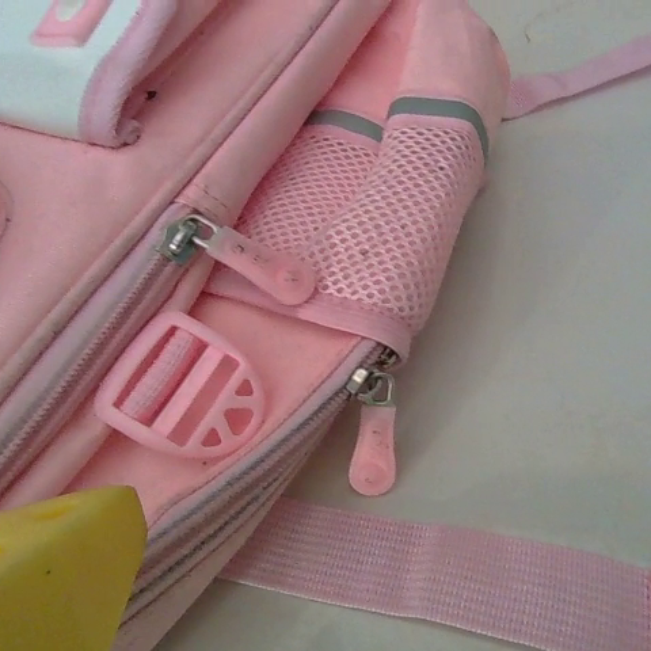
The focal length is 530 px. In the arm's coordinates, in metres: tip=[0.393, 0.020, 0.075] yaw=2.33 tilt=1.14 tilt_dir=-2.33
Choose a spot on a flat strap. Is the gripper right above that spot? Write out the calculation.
Flat strap: pixel (484, 571)
Where the gripper would land: (432, 591)
Error right in the picture ≈ 0.014 m
Error up in the picture ≈ 0.005 m
Picture right, in the arm's axes = (cos(yaw), sin(yaw)) = (cos(2.33), sin(2.33)) = (-0.688, 0.725)
Picture up, in the arm's axes = (-sin(yaw), cos(yaw)) = (-0.725, -0.688)
Move = error right × picture right + error up × picture up = 0.014 × (-0.688, 0.725) + 0.005 × (-0.725, -0.688) = (-0.013, 0.007) m
New position = tip + move = (0.393, 0.020) + (-0.013, 0.007) = (0.380, 0.027) m
Distance to move = √((-0.013)² + 0.007²) = 0.015 m
Lined up (within 0.02 m)? 0.015 < 0.02, so yes
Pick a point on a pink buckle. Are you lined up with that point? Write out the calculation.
Pink buckle: pixel (179, 387)
Where the gripper would land: (432, 591)
Error right in the picture ≈ -0.060 m
Error up in the picture ≈ 0.039 m
Picture right, in the arm's axes = (cos(yaw), sin(yaw)) = (cos(2.33), sin(2.33)) = (-0.688, 0.725)
Picture up, in the arm's axes = (-sin(yaw), cos(yaw)) = (-0.725, -0.688)
Move = error right × picture right + error up × picture up = -0.060 × (-0.688, 0.725) + 0.039 × (-0.725, -0.688) = (0.013, -0.070) m
New position = tip + move = (0.393, 0.020) + (0.013, -0.070) = (0.406, -0.050) m
Distance to move = √(0.013² + (-0.070)²) = 0.071 m
Lined up (within 0.02 m)? 0.071 ≥ 0.02, so no
